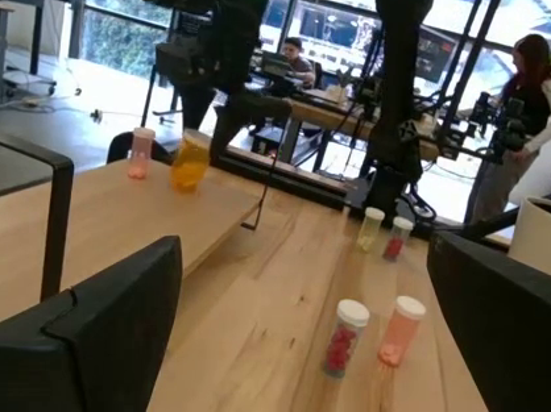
**The pink bottle at column 409, row 312: does the gripper go up or down in its camera picture to point straight at it?**
down

**In this wrist-cam shot, is the pink bottle at column 409, row 312 on the left or the right side of the fingers?**
right

**How far forward must the end effector still travel before its fingertips come level with the pink bottle at column 409, row 312? (Unit: cm) Leave out the unit.**
22.2

